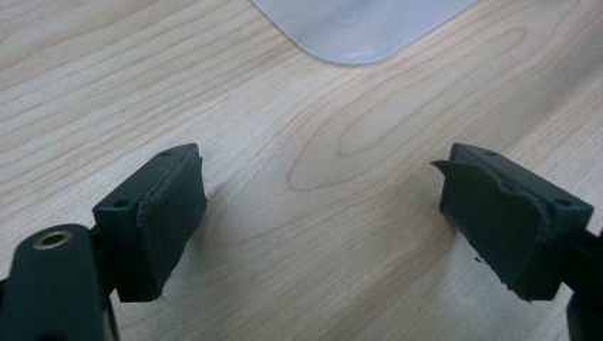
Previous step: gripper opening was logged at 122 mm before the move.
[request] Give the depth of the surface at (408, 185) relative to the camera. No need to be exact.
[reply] 11 centimeters.
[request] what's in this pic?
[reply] A wrist-camera view of two dark gripper fingers held apart over a wood-grain surface, with part of a translucent item at the top edge.
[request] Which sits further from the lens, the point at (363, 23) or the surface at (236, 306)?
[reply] The point at (363, 23).
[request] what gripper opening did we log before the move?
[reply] The logged opening was 122 mm.
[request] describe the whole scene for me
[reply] Two dark gripper fingers with worn pads come in from the left and right sides, with nothing held between them. Below them is a pale surface with curving wood grain and soft shadows. A clear or frosted flat-looking item with a rounded corner pokes in at the top.
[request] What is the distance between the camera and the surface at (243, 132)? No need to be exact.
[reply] 11 centimeters.
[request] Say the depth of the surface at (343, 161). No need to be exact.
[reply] 11 centimeters.
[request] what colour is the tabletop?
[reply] It's a light tan wood colour.
